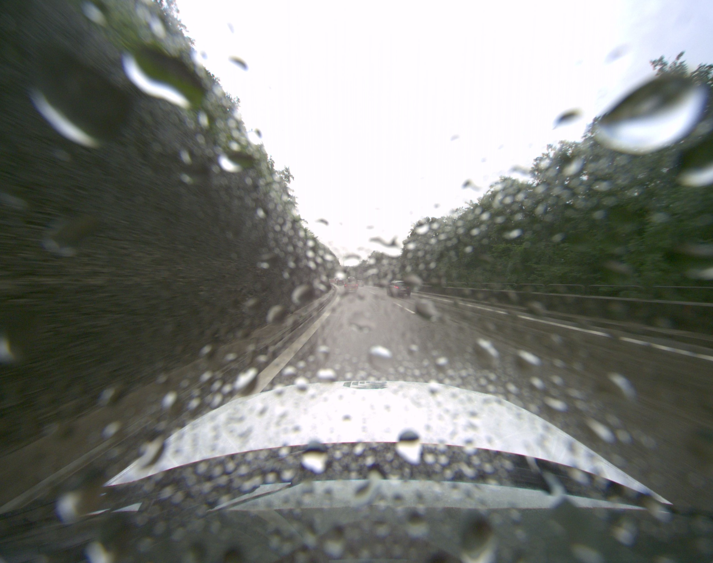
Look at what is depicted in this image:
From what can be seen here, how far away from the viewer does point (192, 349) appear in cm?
471

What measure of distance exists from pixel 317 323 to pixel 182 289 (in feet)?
17.1

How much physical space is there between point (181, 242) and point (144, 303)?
180 cm

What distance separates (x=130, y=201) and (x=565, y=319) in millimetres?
12420

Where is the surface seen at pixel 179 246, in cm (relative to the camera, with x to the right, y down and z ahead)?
(-350, -62, 511)

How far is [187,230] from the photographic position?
5.56m

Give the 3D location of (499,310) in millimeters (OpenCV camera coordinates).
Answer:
(6448, 1407, 12486)

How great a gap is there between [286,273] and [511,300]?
1159cm

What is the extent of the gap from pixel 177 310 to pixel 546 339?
799 centimetres

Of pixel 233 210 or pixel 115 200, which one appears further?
pixel 233 210

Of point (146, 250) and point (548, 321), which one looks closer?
point (146, 250)

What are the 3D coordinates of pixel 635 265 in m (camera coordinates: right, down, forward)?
(13.41, -0.68, 13.04)

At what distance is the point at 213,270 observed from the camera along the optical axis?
6.10 m

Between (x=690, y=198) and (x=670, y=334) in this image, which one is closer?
(x=670, y=334)

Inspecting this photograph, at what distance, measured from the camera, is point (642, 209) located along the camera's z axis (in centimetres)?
1511

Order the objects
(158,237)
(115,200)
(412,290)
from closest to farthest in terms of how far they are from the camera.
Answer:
(115,200)
(158,237)
(412,290)

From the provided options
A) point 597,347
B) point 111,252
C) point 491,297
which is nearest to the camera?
point 111,252

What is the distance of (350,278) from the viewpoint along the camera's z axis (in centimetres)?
3242

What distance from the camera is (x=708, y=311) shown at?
6.31 m

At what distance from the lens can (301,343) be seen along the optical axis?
6611 mm

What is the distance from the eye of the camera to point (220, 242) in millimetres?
6832

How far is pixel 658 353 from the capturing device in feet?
17.4

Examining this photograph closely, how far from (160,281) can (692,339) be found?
11460 millimetres
